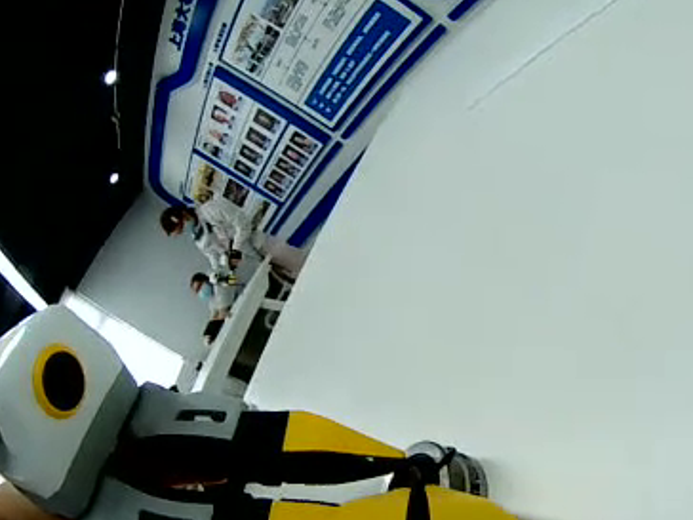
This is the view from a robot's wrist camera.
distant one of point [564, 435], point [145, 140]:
Point [145, 140].
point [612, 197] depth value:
0.14 m.
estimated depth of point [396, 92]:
2.35 m.
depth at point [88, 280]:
3.75 m.
